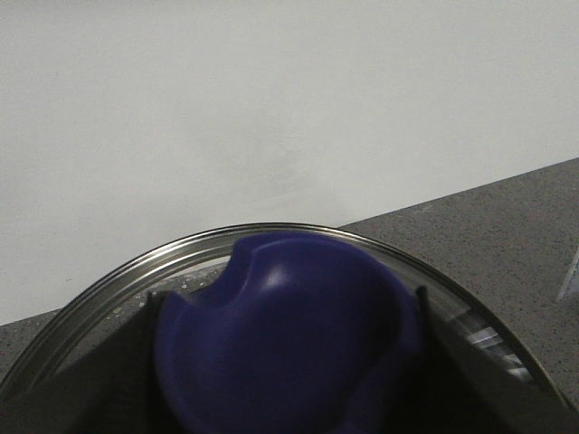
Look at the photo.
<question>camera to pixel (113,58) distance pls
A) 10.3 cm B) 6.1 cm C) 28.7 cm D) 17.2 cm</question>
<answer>C</answer>
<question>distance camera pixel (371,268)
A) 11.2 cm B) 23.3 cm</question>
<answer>A</answer>
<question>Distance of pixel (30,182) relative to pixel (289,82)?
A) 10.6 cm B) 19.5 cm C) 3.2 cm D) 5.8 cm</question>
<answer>B</answer>
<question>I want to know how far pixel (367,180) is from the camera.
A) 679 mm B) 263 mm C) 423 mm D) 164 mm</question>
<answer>C</answer>
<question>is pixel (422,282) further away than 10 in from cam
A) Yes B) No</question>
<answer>B</answer>
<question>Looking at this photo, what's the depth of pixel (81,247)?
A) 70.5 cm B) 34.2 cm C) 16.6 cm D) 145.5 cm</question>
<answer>B</answer>
